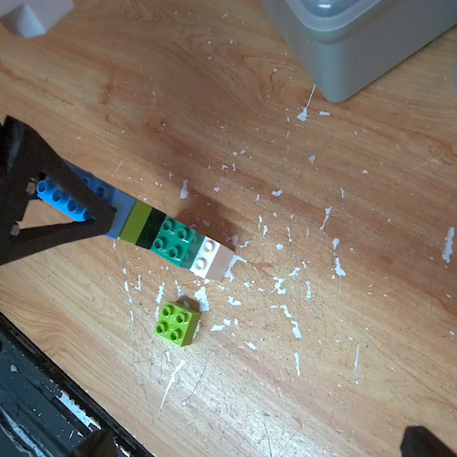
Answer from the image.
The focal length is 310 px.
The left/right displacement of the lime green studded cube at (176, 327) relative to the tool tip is 8 centimeters to the left.
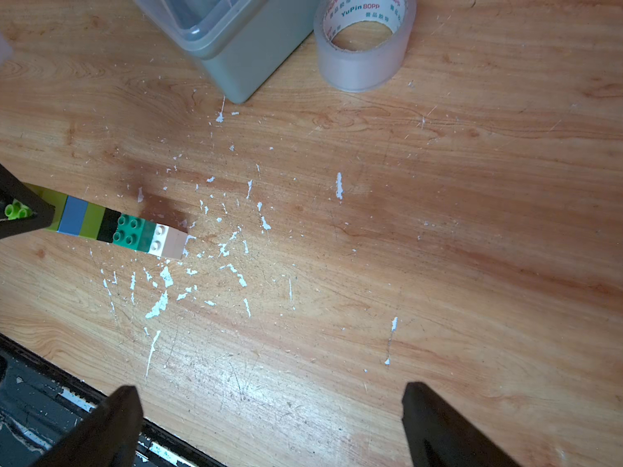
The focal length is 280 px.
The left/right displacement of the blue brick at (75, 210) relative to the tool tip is 18 centimeters to the left.
